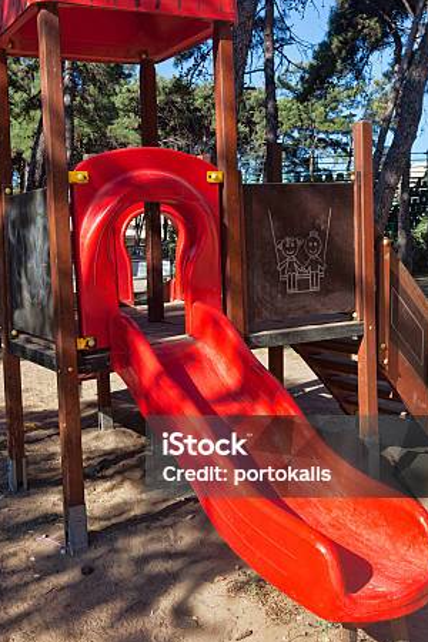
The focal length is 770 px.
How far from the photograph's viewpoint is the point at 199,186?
17.2 ft

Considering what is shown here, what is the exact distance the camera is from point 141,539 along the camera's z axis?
507 centimetres

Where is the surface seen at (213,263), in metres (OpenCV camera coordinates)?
(0.00, -0.40, 5.28)

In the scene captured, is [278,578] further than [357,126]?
No

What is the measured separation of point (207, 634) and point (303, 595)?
878 mm

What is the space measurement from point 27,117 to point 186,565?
91.5 ft

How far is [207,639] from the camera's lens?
3.91m

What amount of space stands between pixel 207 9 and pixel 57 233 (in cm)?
184

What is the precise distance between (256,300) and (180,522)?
1642 millimetres

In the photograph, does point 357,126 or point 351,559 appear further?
point 357,126

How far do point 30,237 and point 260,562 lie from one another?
2828 mm

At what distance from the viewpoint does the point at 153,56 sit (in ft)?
23.4

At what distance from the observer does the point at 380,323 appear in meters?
5.98

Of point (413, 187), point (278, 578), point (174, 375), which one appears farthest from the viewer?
point (413, 187)

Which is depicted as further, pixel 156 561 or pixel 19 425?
pixel 19 425

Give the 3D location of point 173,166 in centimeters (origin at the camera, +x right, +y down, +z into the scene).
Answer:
(-27, -104, 512)

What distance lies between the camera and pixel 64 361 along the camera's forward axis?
15.8ft

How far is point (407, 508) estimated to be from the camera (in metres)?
3.92

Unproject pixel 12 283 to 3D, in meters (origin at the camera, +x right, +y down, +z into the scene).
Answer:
(-1.53, -0.29, 5.81)

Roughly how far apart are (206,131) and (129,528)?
24.4 metres

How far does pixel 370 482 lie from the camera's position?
4138 mm

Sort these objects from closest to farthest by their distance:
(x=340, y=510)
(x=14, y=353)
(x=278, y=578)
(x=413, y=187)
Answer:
(x=278, y=578), (x=340, y=510), (x=14, y=353), (x=413, y=187)

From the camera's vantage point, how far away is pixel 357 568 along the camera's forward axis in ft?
12.0
